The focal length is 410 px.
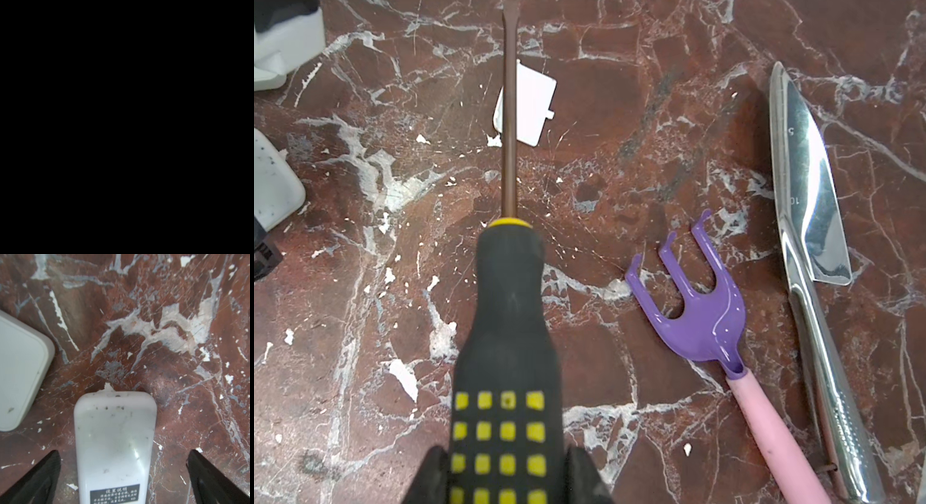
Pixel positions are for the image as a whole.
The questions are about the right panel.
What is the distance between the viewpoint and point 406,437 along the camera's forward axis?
0.242 meters

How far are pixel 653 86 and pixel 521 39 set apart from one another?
106 millimetres

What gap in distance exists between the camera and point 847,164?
1.265 ft

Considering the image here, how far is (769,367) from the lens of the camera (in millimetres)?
345

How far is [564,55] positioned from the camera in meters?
0.295

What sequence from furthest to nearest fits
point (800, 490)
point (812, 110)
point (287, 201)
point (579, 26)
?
point (812, 110)
point (800, 490)
point (579, 26)
point (287, 201)

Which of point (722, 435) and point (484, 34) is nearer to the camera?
point (484, 34)

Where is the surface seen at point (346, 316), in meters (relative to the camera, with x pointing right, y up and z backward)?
(-0.152, -0.038, -0.231)

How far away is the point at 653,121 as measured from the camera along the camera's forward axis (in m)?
0.320

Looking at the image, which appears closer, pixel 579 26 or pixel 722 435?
pixel 579 26

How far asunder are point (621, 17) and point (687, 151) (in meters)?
0.108

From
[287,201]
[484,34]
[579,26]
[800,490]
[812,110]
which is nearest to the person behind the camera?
[287,201]

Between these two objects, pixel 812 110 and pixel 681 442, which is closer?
pixel 681 442

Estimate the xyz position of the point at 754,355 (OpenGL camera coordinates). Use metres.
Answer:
(0.116, -0.070, -0.341)

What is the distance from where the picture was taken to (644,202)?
0.313m

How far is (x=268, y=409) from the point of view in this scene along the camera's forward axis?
21.1 centimetres

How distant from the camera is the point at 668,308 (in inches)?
12.39

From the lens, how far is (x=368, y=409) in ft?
0.765

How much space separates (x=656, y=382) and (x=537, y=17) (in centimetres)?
25.9

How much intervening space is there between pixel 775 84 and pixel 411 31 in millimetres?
270

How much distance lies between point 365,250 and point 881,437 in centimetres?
41.0

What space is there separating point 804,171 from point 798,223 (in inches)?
1.45

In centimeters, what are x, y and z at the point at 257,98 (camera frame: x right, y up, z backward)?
(-20.7, 9.0, -21.4)
